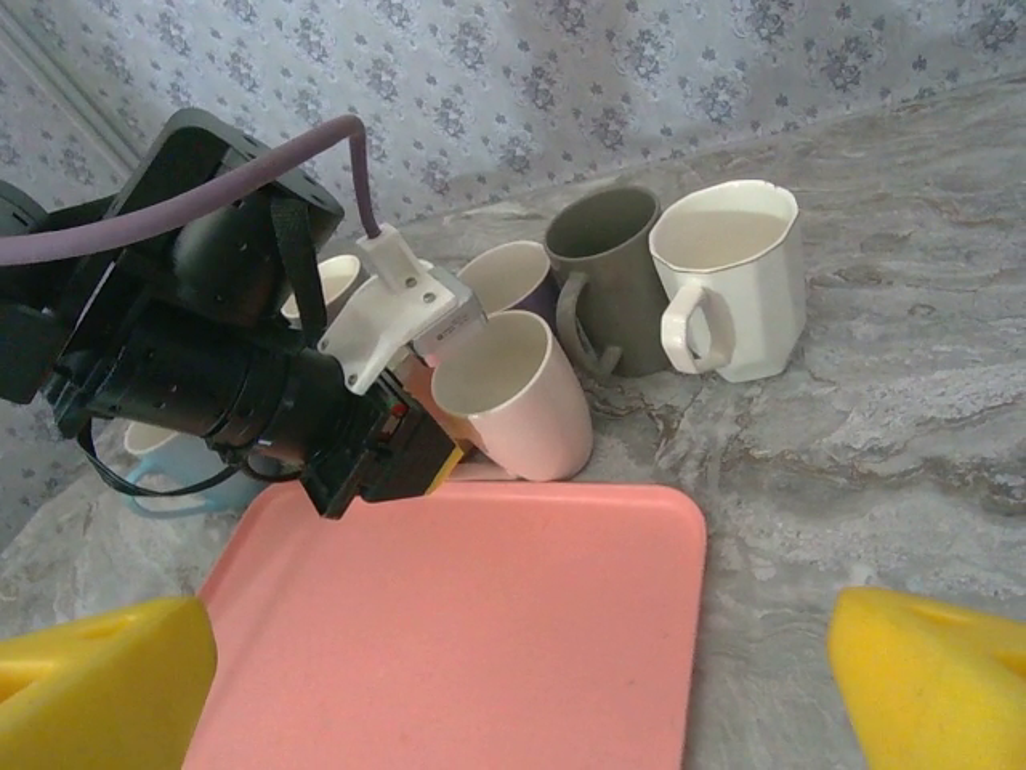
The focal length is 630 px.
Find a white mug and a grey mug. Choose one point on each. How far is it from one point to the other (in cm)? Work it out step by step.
White mug: pixel (730, 271), depth ≈ 33.7 cm
Grey mug: pixel (605, 271), depth ≈ 39.3 cm
Difference in the image plane ≈ 6.0 cm
Depth difference = 39.3 - 33.7 = 5.6 cm
Distance = sqrt(difference in the image plane^2 + depth difference^2) = sqrt(6.0^2 + 5.6^2) = 8.2 cm
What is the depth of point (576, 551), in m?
0.383
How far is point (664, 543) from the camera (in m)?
0.362
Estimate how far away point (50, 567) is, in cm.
61.7
